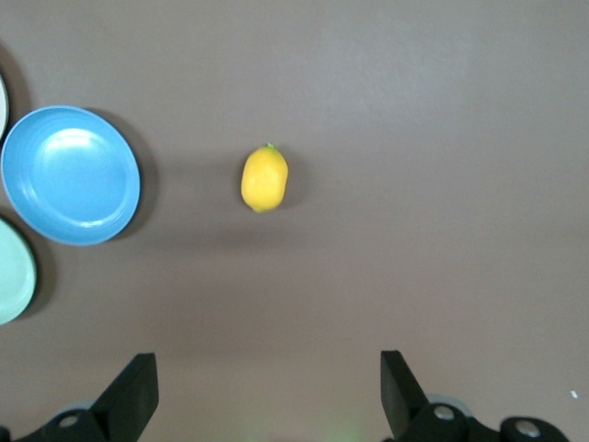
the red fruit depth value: Not visible.
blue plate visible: Y.
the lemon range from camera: 49.4 centimetres.
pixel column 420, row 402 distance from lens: 11.5 centimetres.
